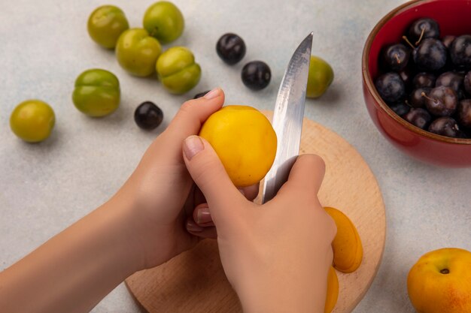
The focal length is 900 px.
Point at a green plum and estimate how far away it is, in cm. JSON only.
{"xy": [96, 92], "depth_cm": 77.0}
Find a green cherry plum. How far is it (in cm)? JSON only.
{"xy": [138, 52], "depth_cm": 79.3}
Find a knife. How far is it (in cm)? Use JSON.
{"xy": [289, 118], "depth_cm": 65.1}
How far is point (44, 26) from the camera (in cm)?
86.4
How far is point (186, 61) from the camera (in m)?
0.79
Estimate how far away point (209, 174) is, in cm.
57.7
